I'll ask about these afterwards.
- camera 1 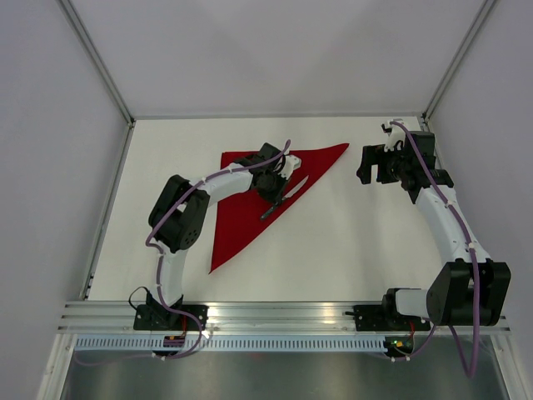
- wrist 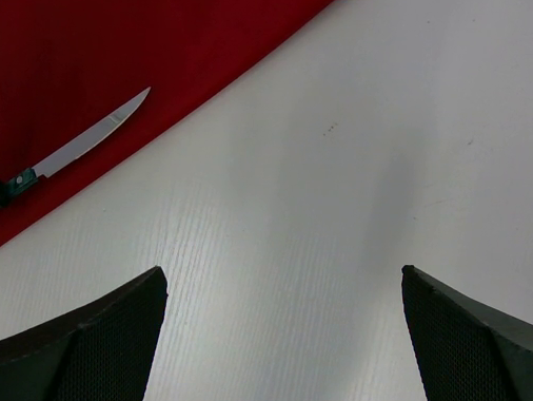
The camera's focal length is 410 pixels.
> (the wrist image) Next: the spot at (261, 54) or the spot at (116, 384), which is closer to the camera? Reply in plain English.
It looks like the spot at (116, 384) is nearer.
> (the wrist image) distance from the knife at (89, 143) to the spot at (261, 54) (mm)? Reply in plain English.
About 162 mm apart.
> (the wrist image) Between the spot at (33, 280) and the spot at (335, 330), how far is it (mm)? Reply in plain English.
260 mm or so.
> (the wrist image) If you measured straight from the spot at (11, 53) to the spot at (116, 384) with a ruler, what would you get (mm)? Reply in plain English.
Roughly 373 mm.
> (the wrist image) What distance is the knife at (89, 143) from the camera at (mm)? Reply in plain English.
Somewhere near 355 mm.
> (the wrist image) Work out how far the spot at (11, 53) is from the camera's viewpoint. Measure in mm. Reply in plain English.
I'd estimate 376 mm.
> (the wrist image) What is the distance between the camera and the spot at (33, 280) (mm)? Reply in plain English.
The depth is 359 mm.
